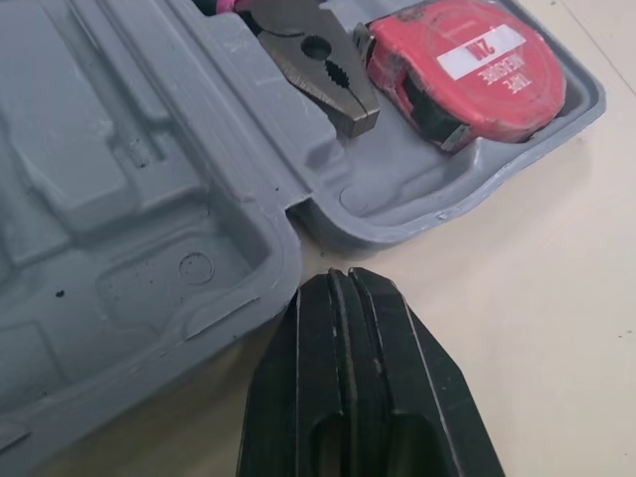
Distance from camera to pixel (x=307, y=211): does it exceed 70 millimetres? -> Yes.
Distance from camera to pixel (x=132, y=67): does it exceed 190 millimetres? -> No.
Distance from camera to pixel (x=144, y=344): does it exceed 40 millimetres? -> Yes.
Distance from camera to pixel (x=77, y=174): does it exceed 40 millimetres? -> Yes.
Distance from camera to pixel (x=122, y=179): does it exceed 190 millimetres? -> No.
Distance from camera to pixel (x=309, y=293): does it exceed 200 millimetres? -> No.
